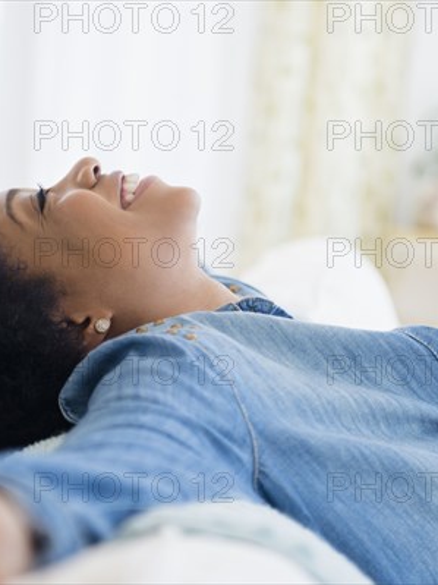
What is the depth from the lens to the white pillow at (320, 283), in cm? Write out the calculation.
Edges: (241, 277), (392, 298)
True size across the line of sight ≈ 28.7 cm
Apparent size = sqrt((392 - 241)^2 + (298 - 277)^2) = 152 px
Focal length ≈ 940 px
Depth = focal length * true size / apparent size = 940 * 28.7 / 152 = 177.5 cm
